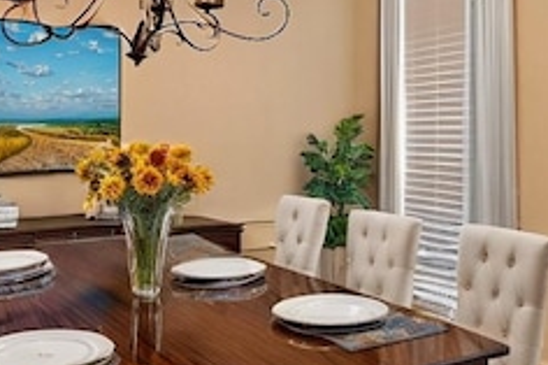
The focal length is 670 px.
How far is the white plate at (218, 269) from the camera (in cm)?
228.5
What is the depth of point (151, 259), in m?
1.91
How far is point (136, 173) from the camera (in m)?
1.84
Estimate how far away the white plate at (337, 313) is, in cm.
179.4
